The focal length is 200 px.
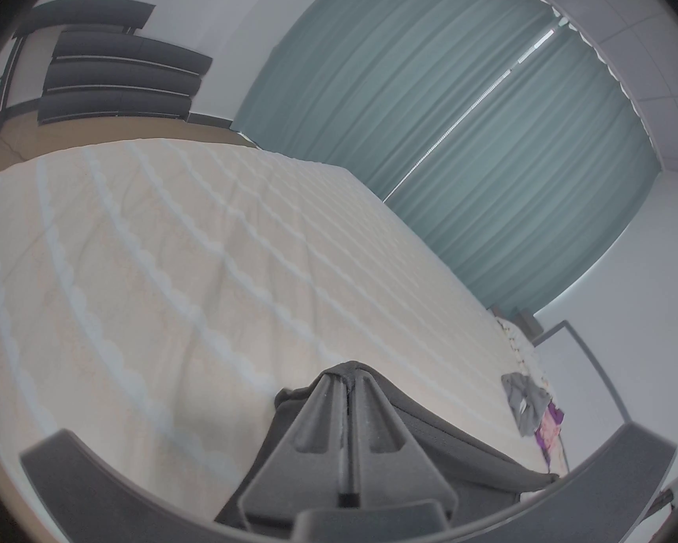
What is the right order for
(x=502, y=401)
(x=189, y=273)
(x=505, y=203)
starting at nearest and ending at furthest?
1. (x=189, y=273)
2. (x=502, y=401)
3. (x=505, y=203)

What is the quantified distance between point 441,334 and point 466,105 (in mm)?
1527

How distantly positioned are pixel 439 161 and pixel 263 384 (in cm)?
157.7

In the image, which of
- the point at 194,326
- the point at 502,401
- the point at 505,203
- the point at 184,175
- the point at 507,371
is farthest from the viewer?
the point at 505,203

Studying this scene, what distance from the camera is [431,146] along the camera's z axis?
3.978 ft

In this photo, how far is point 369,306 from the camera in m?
0.349

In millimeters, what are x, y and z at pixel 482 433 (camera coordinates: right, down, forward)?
(289, 332, 289)

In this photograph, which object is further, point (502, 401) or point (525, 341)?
point (525, 341)

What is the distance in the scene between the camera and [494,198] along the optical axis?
119.1 cm

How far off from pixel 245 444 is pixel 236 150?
56.1 cm

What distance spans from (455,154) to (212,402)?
1653 mm

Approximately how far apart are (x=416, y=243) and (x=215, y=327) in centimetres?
100.8

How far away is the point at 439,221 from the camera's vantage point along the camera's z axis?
1.398 metres

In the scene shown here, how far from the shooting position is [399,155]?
4.300ft

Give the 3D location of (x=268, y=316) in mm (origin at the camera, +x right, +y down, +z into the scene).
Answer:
(-77, 48, 213)

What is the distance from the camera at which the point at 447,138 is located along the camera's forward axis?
1.146 metres

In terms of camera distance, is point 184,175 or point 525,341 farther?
point 525,341

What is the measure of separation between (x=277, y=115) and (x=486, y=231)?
197.1 cm

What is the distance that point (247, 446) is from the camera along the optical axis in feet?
0.387

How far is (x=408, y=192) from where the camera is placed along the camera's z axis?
1388 mm

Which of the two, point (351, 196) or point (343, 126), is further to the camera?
point (343, 126)

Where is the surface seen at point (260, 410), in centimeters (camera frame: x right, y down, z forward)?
(-6.6, 11.5, 14.4)

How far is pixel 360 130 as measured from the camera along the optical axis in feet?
4.349
